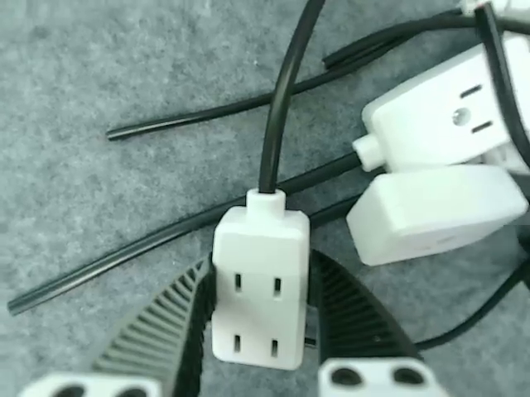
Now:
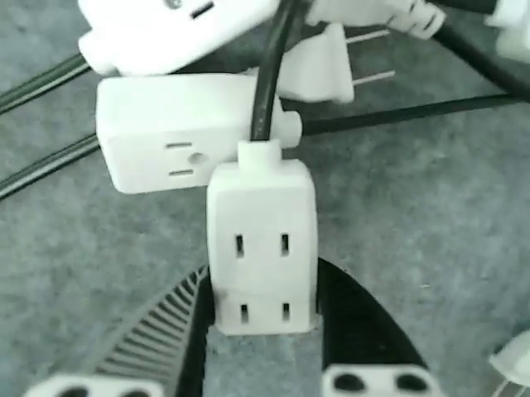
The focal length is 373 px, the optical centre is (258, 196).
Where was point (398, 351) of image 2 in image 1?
on the gripper
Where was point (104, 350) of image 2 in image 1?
on the gripper
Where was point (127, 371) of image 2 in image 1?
on the gripper
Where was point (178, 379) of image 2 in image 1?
on the gripper
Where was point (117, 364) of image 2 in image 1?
on the gripper
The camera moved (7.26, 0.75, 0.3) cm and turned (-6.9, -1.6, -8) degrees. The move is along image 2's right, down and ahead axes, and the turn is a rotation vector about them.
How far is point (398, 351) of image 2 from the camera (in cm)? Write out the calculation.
Same point in image 1: it moves with the camera, so can't triangulate
Estimated depth ≈ 8.1 cm
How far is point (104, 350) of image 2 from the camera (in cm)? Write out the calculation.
Same point in image 1: it moves with the camera, so can't triangulate
Estimated depth ≈ 8.2 cm
